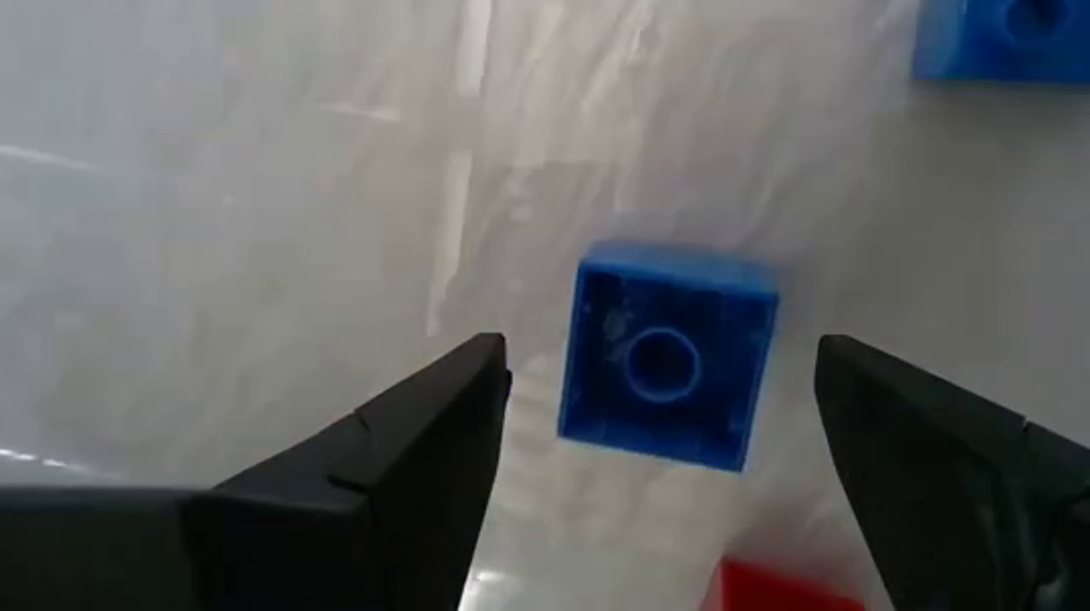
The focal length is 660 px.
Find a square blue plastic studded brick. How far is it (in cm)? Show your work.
Position in the image: (673, 305)
Edges: (570, 333), (762, 370)
Size in pixels = sqrt((762 - 570)**2 + (370 - 333)**2) = 196 px
Real size ~ 3.2 cm
Distance from the camera = focal length * real size / size in pixels = 660 * 3.2 / 196 = 10.8 cm
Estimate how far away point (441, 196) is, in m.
0.13
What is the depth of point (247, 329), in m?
0.14
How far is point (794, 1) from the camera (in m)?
0.11
